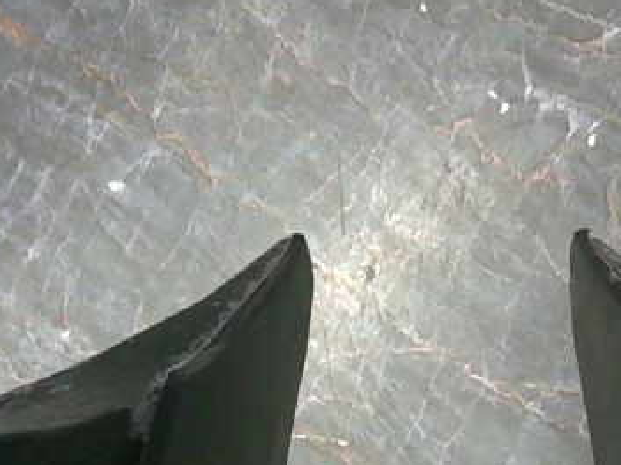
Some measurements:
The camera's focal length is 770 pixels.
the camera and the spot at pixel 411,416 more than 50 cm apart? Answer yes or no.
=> No
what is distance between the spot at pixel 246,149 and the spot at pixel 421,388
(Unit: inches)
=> About 4.2 in
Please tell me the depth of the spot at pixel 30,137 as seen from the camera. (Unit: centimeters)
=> About 32.7 cm
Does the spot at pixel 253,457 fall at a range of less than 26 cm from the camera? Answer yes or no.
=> Yes
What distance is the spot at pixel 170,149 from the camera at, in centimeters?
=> About 30.1 cm
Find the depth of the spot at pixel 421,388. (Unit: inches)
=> About 10.0 in
